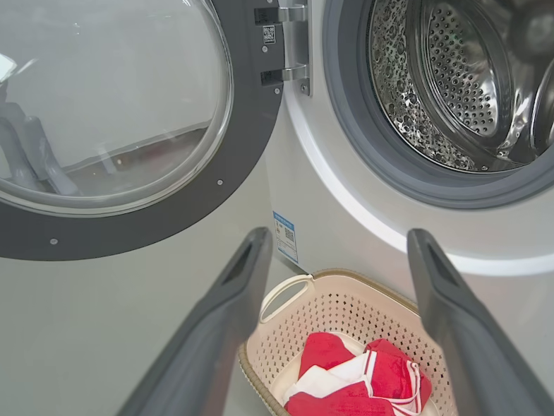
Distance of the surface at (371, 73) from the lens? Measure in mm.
447 mm
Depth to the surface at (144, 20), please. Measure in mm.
317 mm
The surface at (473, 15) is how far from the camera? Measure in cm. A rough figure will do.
56 cm
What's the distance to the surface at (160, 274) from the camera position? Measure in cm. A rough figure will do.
74 cm
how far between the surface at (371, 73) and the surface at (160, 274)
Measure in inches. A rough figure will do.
22 in
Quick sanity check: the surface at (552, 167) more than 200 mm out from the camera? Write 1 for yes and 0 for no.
1
